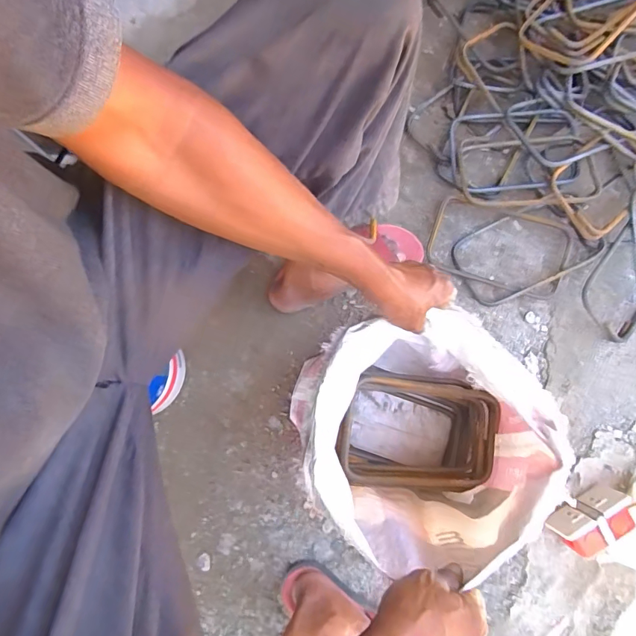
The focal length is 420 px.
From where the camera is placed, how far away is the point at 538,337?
791 millimetres

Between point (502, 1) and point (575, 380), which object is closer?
point (575, 380)

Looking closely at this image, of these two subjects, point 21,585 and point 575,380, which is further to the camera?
point 575,380

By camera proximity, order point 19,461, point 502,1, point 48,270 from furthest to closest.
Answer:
point 502,1 > point 19,461 > point 48,270

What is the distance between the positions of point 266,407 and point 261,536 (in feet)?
0.696

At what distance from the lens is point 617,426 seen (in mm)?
751

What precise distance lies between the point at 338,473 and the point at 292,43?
0.380m

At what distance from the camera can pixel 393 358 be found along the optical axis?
2.422ft

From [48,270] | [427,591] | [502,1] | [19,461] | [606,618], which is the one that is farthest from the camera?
[502,1]

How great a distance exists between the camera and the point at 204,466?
721 mm

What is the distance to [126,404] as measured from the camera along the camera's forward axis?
0.371m

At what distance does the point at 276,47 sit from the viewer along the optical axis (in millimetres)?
298

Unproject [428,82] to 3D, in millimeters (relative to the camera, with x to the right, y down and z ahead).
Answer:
(237, -504, 900)

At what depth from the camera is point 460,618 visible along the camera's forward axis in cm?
33.0

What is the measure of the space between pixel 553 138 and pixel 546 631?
2.891 feet

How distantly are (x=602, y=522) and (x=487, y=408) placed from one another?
23.9 centimetres

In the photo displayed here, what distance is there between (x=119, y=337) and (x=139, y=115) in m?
0.190

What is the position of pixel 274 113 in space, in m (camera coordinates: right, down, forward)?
(-0.034, -0.161, 0.330)

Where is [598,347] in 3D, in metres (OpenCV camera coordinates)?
(0.522, 0.055, 0.784)

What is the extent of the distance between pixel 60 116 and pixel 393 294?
0.303 m

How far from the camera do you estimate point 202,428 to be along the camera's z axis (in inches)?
28.67

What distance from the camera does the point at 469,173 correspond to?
2.868ft

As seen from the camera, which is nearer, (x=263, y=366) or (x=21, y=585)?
(x=21, y=585)
